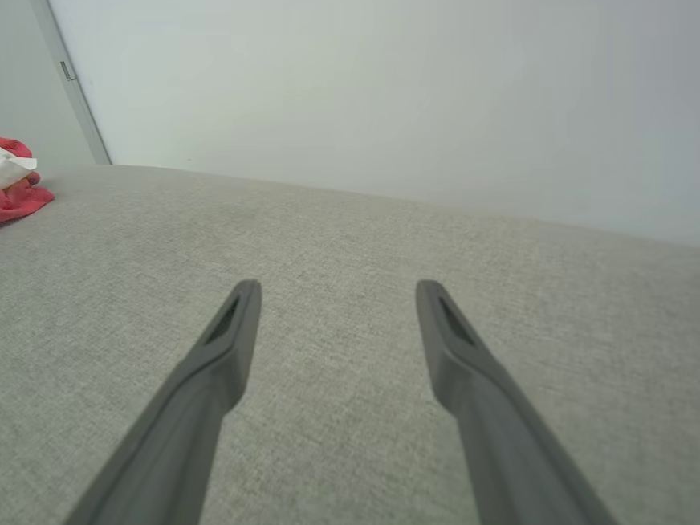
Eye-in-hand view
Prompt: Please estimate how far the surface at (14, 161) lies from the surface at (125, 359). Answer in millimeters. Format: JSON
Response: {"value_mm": 296}

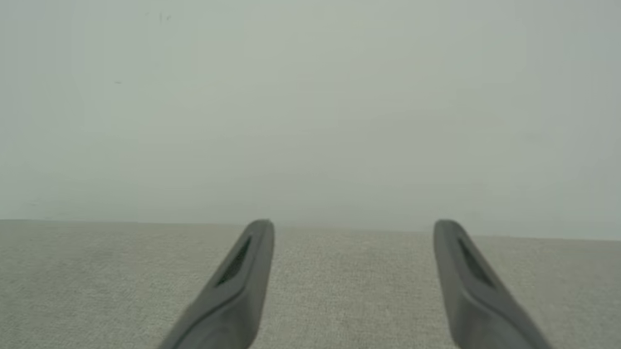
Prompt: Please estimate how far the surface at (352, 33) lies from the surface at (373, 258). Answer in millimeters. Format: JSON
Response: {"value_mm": 334}

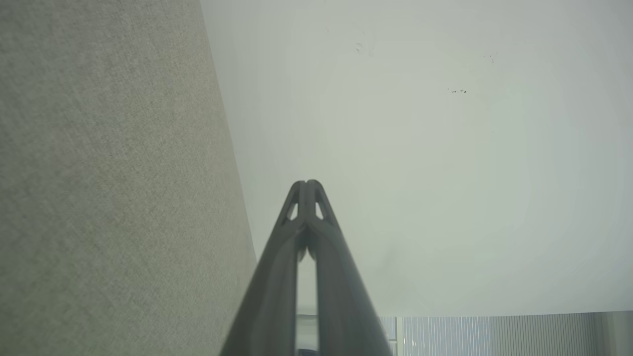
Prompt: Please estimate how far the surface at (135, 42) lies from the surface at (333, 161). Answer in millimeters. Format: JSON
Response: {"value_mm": 544}

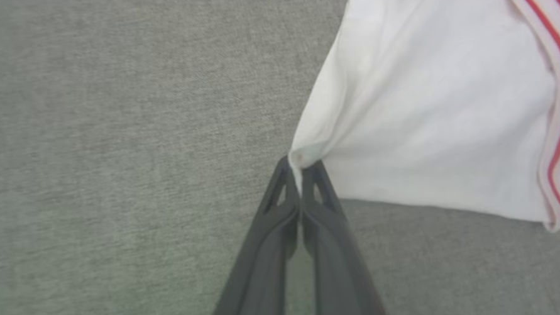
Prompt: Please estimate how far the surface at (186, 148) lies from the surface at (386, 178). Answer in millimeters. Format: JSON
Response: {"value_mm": 82}

